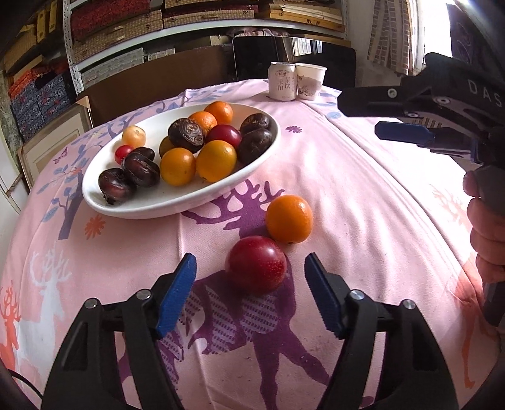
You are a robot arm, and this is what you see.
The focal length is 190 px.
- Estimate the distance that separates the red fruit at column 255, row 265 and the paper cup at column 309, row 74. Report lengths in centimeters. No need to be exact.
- Approx. 42 centimeters
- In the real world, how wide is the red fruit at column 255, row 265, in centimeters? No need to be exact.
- Approx. 4 centimeters
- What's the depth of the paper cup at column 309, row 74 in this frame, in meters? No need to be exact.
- Approx. 0.34 meters
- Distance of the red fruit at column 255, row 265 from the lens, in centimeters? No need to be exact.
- Approx. 11 centimeters
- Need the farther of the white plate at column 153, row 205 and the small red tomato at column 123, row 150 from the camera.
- The small red tomato
